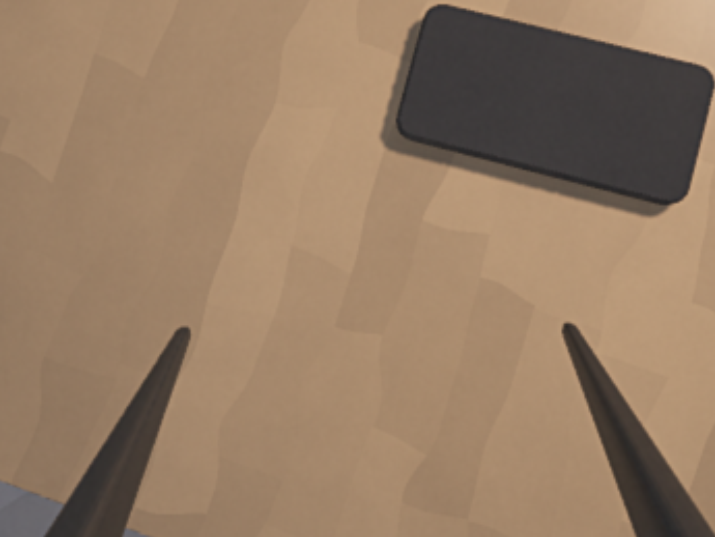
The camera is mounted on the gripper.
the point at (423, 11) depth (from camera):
27.9 cm.
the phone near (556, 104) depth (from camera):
26.7 cm.
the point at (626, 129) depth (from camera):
26.4 cm.
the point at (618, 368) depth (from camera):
27.5 cm.
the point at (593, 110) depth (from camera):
26.5 cm.
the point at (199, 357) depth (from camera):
29.3 cm.
